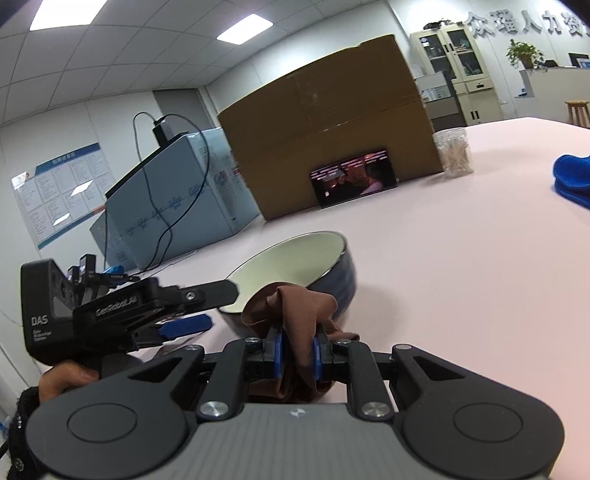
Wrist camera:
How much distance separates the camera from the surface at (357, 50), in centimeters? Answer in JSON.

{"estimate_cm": 39.1}

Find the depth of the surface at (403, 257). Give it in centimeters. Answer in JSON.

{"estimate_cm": 25.7}

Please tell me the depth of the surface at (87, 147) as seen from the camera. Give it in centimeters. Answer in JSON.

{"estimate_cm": 228.1}

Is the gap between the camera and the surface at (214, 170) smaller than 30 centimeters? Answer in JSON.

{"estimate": false}

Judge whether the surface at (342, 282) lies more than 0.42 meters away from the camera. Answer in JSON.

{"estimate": false}

